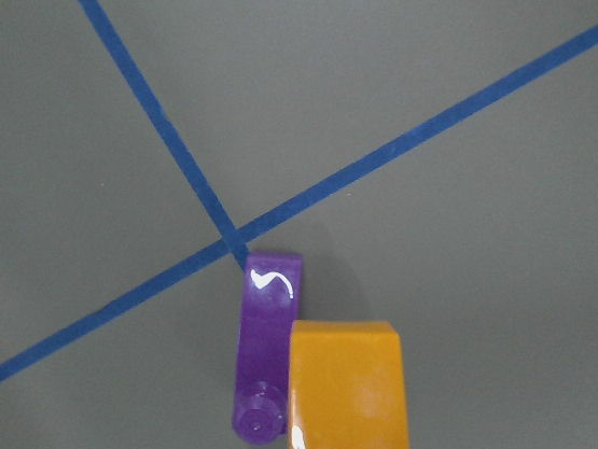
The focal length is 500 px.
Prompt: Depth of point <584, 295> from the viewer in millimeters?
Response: 290

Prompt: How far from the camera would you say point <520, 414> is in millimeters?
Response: 298

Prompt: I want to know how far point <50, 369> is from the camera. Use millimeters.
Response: 311

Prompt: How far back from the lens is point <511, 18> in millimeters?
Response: 277

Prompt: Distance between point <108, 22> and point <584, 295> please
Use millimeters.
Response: 319

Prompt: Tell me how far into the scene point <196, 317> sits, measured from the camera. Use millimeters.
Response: 303

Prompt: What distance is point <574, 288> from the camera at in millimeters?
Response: 289

